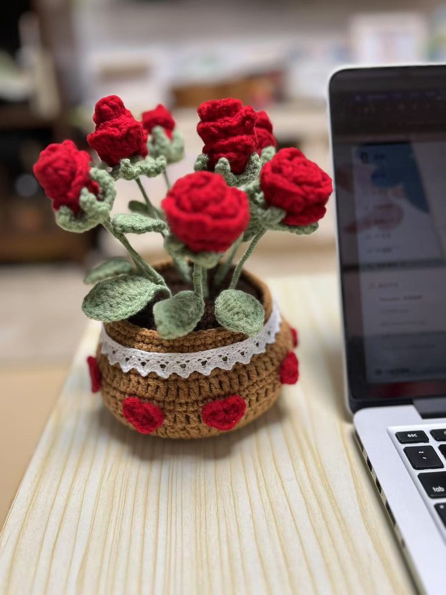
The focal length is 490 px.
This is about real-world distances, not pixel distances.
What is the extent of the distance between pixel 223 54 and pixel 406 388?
1.61m

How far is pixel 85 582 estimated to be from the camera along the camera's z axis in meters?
0.31

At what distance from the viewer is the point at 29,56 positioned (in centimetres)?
163

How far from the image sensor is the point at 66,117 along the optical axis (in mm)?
1616

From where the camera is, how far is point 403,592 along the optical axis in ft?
0.97

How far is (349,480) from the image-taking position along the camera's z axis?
0.37m

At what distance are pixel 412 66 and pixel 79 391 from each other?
415mm

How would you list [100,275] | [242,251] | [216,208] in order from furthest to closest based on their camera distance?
[242,251] > [100,275] > [216,208]

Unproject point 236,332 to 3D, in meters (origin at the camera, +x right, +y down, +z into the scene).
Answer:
(0.01, 0.03, 0.36)

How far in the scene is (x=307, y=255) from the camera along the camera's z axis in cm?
123

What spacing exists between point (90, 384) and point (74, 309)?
1054 millimetres

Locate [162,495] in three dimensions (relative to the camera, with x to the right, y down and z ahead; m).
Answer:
(-0.04, 0.15, 0.37)

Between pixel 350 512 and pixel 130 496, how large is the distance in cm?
16

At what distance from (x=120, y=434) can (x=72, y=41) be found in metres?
1.67

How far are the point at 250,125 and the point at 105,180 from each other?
101 mm

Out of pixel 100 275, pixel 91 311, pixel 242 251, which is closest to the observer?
pixel 91 311

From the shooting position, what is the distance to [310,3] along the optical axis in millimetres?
1685

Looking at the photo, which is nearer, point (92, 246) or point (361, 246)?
point (361, 246)

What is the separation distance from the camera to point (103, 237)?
5.73 ft

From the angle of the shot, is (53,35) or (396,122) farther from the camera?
(53,35)

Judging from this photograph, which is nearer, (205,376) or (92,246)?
(205,376)

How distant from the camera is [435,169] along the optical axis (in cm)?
41

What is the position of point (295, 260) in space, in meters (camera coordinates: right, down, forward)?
(0.18, -0.09, 1.23)
